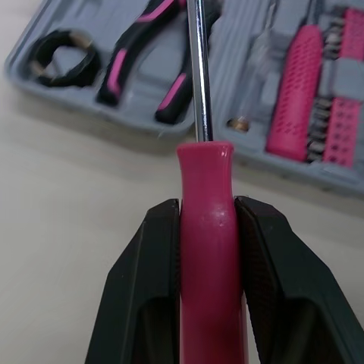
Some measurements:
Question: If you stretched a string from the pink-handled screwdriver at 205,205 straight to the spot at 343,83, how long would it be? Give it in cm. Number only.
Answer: 14.4

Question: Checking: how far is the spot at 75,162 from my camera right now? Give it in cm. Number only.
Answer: 17.6

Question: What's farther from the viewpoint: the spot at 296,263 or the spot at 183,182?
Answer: spot at 183,182

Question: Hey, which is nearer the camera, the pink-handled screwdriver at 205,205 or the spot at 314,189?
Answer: pink-handled screwdriver at 205,205

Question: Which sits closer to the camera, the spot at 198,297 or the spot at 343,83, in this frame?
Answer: spot at 198,297

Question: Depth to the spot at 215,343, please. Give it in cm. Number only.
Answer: 8.1

